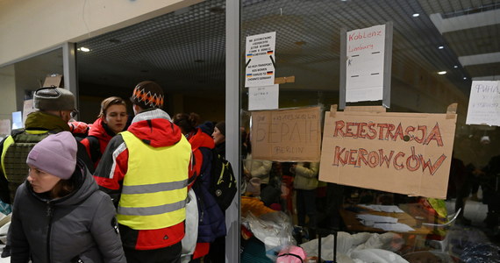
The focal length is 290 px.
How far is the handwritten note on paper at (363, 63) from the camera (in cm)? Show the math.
Edge pixels: (366, 27), (364, 101)
Physical size ≈ 36.1 cm
Size in the image = sqrt((366 - 364)^2 + (101 - 27)^2) = 74 px
Distance from the camera = focal length * physical size / size in the image = 290 * 36.1 / 74 = 141.5 cm
